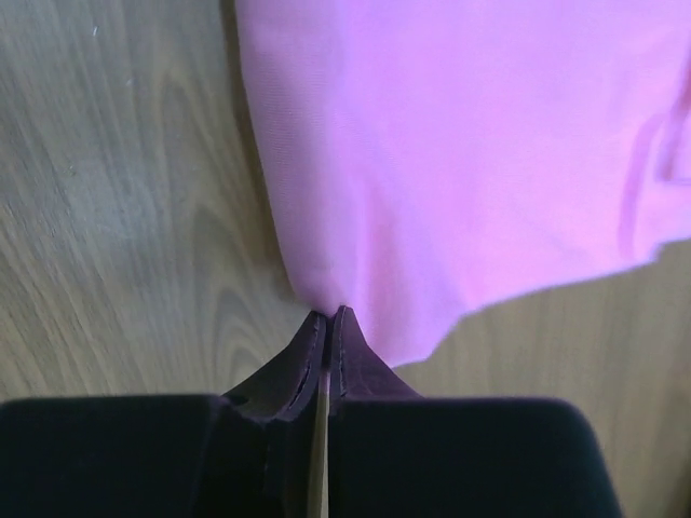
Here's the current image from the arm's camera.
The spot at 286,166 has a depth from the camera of 6.2 in.
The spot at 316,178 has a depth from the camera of 6.3 in.
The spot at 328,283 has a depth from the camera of 6.7 in.
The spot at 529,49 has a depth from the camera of 6.5 in.
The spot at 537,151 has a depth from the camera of 7.2 in.
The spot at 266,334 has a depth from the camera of 7.4 in.
